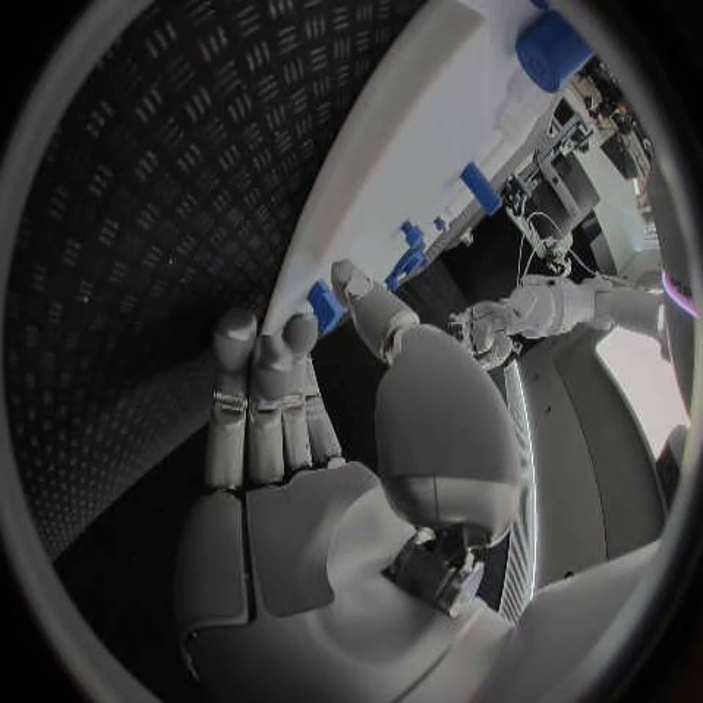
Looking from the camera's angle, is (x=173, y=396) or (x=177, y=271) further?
(x=173, y=396)

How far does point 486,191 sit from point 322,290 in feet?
0.43

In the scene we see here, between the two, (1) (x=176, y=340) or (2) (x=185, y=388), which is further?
(2) (x=185, y=388)

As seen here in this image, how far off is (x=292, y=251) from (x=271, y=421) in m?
0.06

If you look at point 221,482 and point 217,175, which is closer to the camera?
point 217,175

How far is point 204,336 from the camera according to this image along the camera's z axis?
3.29 inches

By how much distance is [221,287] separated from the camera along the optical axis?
2.84 inches

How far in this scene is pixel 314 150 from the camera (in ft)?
0.18

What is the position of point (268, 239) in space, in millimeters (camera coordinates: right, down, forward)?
(-32, -37, 73)

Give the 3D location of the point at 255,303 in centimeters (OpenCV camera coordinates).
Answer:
(-4.9, -2.1, 10.0)

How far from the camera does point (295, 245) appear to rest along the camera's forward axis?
0.269ft

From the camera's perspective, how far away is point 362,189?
0.197 ft

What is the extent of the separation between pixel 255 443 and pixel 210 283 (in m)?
0.06

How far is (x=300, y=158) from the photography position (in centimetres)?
5.4

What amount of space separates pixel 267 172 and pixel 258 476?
0.313 ft

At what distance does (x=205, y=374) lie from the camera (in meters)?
0.11

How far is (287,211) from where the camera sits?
0.07m

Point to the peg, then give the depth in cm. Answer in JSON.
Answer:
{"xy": [327, 306], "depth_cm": 12.0}
